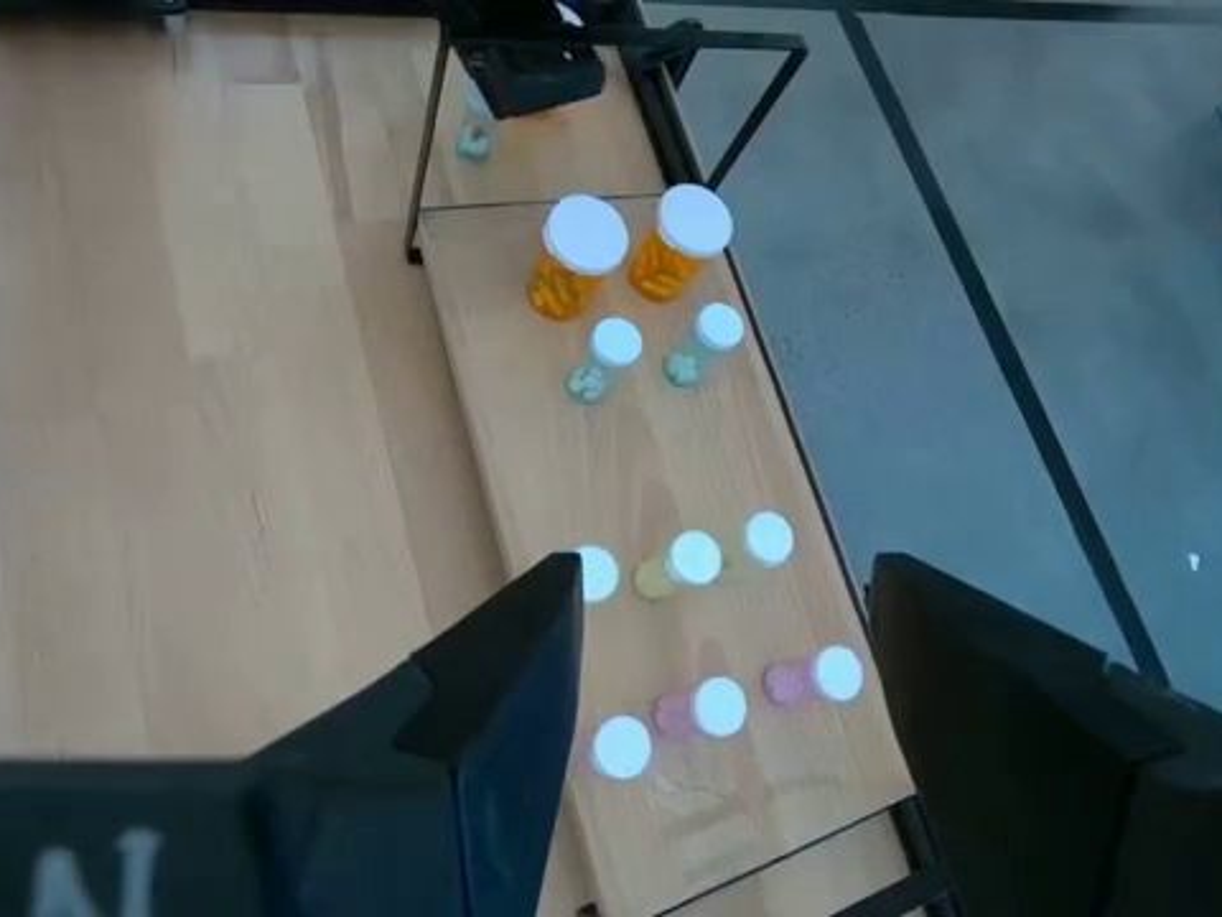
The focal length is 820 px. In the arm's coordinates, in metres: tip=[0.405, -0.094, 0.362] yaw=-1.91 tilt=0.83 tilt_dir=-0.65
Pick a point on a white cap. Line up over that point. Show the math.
White cap: pixel (696, 217)
Going straight down, the gripper lands at: (426, 753)
Error right in the image: about 0.109 m
Error up in the image: about 0.283 m
Image right, in the arm's axes = (cos(yaw), sin(yaw)) = (cos(-1.91), sin(-1.91)) = (-0.333, -0.943)
Image up, in the arm's axes = (-sin(yaw), cos(yaw)) = (0.943, -0.333)
Move = error right * image right + error up * image up = 0.109 * (-0.333, -0.943) + 0.283 * (0.943, -0.333) = (0.231, -0.197) m
New position = tip + move = (0.405, -0.094) + (0.231, -0.197) = (0.636, -0.291) m
Distance to move = sqrt(0.231^2 + (-0.197)^2) = 0.304 m
Lined up to begin with (within 0.02 m)? 0.304 >= 0.02, so no
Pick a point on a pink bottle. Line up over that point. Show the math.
Pink bottle: pixel (821, 676)
Going straight down, the gripper lands at: (426, 753)
Error right in the image: about 0.176 m
Error up in the image: about 0.034 m
Image right, in the arm's axes = (cos(yaw), sin(yaw)) = (cos(-1.91), sin(-1.91)) = (-0.333, -0.943)
Image up, in the arm's axes = (-sin(yaw), cos(yaw)) = (0.943, -0.333)
Move = error right * image right + error up * image up = 0.176 * (-0.333, -0.943) + 0.034 * (0.943, -0.333) = (-0.027, -0.177) m
New position = tip + move = (0.405, -0.094) + (-0.027, -0.177) = (0.378, -0.271) m
Distance to move = sqrt((-0.027)^2 + (-0.177)^2) = 0.179 m
Lined up to begin with (within 0.02 m)? 0.179 >= 0.02, so no
